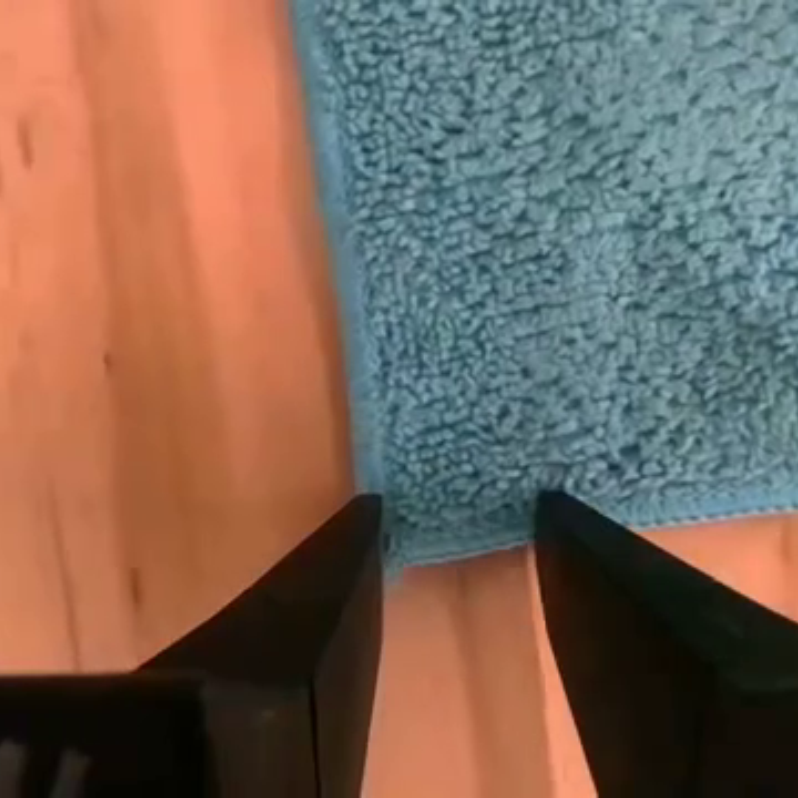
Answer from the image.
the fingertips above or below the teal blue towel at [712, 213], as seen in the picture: below
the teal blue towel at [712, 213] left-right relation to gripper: right
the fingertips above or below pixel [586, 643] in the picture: above
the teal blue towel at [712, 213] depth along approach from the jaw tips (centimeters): 0.7
